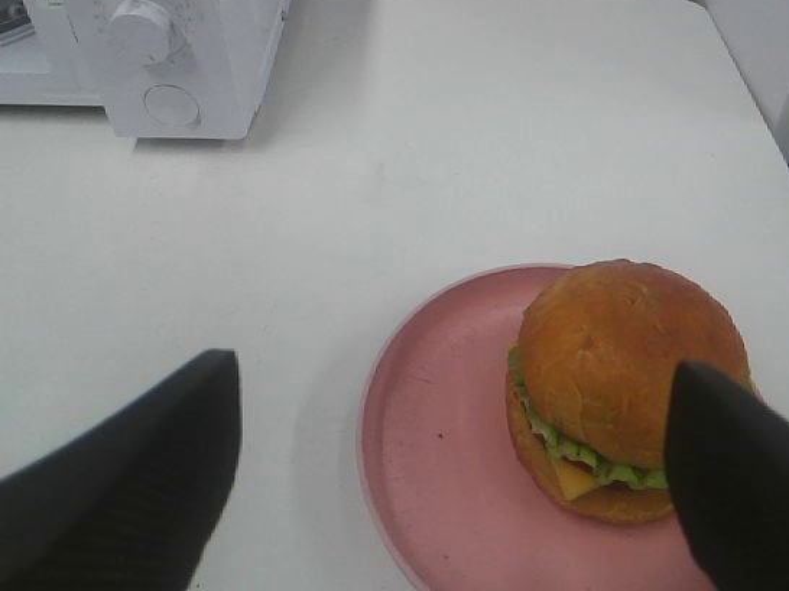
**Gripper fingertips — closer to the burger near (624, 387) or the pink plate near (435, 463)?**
the burger

